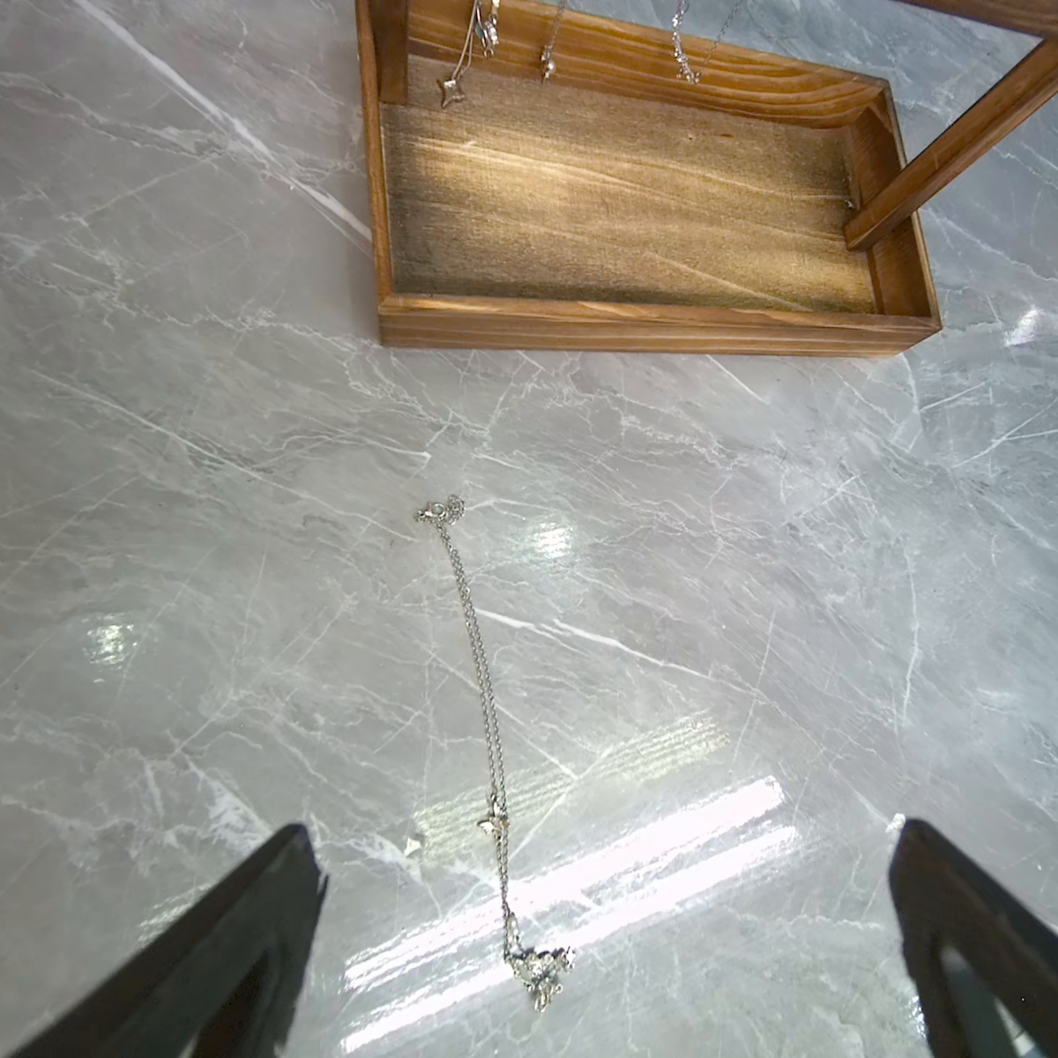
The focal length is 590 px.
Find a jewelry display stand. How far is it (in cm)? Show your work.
Position in the image: (618, 207)
Opposite edges: (746, 50), (746, 352)
Apparent size = 352 - 50 = 302 px
Actual size ≈ 15.7 cm
Depth = focal length · actual size / apparent size = 590 · 15.7 / 302 = 30.7 cm
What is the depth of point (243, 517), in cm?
23.9
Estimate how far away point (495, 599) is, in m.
0.27
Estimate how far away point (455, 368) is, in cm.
27.8
